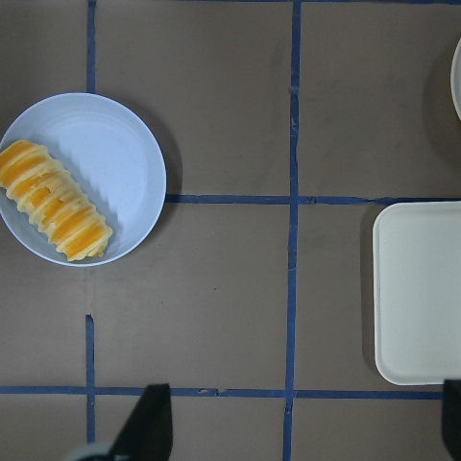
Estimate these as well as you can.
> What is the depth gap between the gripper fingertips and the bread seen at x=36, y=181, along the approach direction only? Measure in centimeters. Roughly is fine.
34 cm
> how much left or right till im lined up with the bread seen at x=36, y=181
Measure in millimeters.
273 mm to the left
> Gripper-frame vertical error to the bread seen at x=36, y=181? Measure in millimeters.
81 mm up
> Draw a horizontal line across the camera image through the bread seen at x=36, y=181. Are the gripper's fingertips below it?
yes
